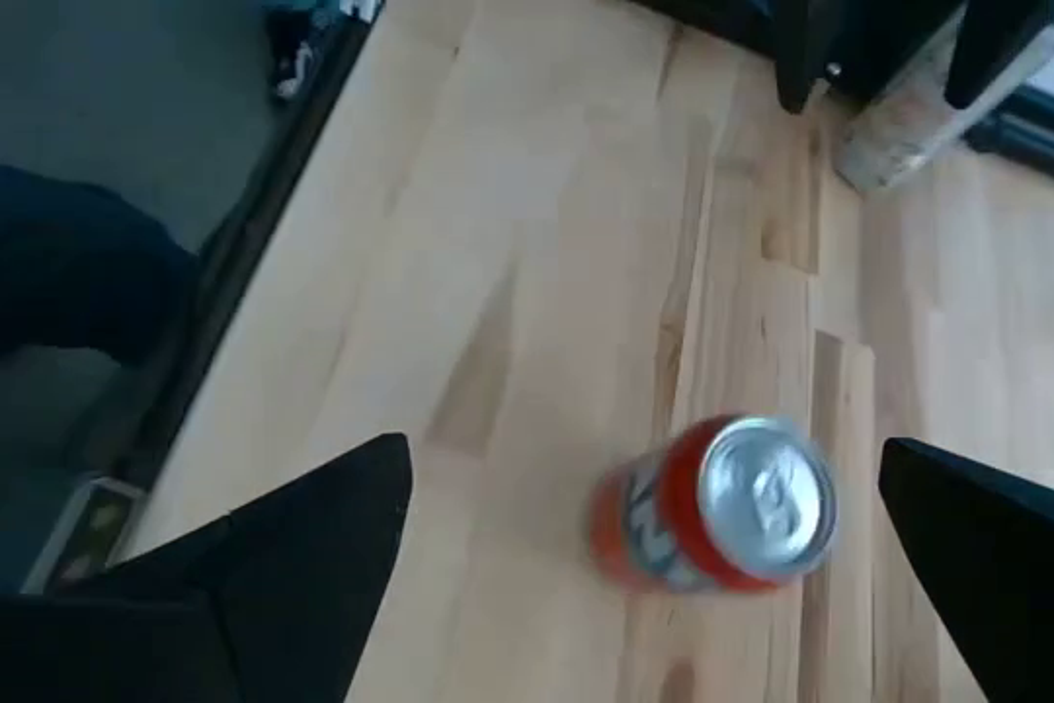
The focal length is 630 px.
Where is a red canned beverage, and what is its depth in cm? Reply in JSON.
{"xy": [713, 514], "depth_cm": 21.1}
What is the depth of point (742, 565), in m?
0.21
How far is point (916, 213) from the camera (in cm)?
47.4
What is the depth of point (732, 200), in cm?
42.5
